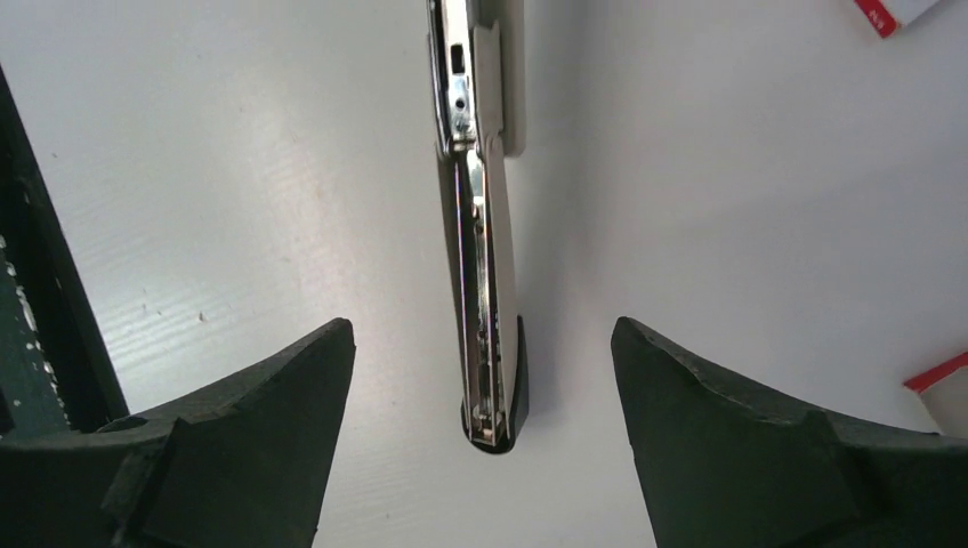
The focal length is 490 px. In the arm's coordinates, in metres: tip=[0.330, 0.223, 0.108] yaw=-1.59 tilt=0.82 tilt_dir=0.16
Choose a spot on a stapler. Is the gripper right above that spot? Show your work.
Stapler: pixel (475, 39)
Spot straight below the gripper: (503, 308)
Error right in the image ≈ -0.006 m
Error up in the image ≈ 0.093 m
Image right, in the arm's axes = (cos(yaw), sin(yaw)) = (cos(-1.59), sin(-1.59)) = (-0.019, -1.000)
Image up, in the arm's axes = (-sin(yaw), cos(yaw)) = (1.000, -0.019)
Move = error right × image right + error up × image up = -0.006 × (-0.019, -1.000) + 0.093 × (1.000, -0.019) = (0.093, 0.004) m
Target = tip + move = (0.330, 0.223) + (0.093, 0.004) = (0.423, 0.227) m
Length of the move = √(0.093² + 0.004²) = 0.093 m
Lined up (within 0.02 m)? 0.093 ≥ 0.02, so no
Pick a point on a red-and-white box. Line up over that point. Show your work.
Red-and-white box: pixel (885, 22)
Spot straight below the gripper: (503, 308)
Error right in the image ≈ 0.155 m
Error up in the image ≈ 0.116 m
Image right, in the arm's axes = (cos(yaw), sin(yaw)) = (cos(-1.59), sin(-1.59)) = (-0.019, -1.000)
Image up, in the arm's axes = (-sin(yaw), cos(yaw)) = (1.000, -0.019)
Move = error right × image right + error up × image up = 0.155 × (-0.019, -1.000) + 0.116 × (1.000, -0.019) = (0.113, -0.157) m
Target = tip + move = (0.330, 0.223) + (0.113, -0.157) = (0.443, 0.066) m
Length of the move = √(0.113² + (-0.157)²) = 0.193 m
Lined up already (within 0.02 m)? 0.193 ≥ 0.02, so no
